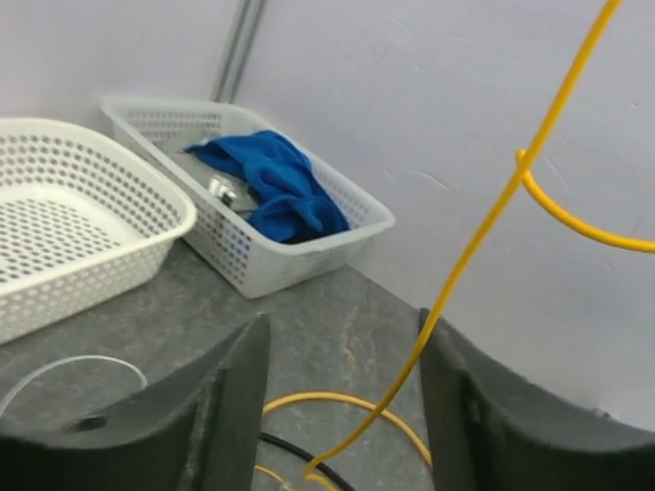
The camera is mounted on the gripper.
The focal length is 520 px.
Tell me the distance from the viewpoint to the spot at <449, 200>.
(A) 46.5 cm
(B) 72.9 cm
B

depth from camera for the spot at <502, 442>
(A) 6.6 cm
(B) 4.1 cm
A

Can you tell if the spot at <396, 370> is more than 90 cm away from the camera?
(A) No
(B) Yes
A

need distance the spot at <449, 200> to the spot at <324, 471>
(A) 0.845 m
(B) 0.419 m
B

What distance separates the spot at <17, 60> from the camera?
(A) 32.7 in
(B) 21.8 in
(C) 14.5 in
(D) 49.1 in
B

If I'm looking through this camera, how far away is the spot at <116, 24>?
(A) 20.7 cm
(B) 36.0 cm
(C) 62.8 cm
C

